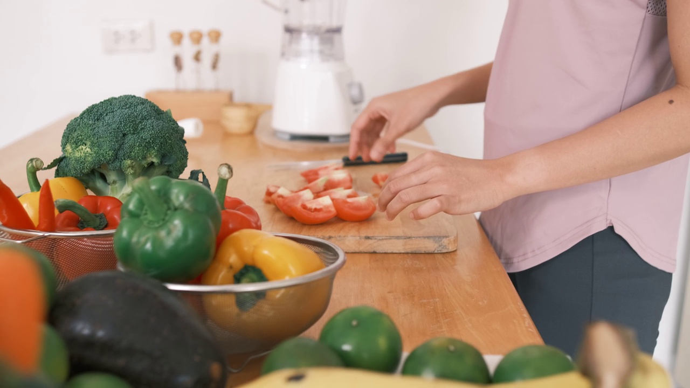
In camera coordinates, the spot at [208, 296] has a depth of 628mm.
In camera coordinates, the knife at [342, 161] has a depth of 1375mm.
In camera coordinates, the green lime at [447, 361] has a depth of 555mm.
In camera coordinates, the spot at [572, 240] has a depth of 1013mm.
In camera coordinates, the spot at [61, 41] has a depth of 1934mm.
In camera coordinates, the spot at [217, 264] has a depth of 662mm.
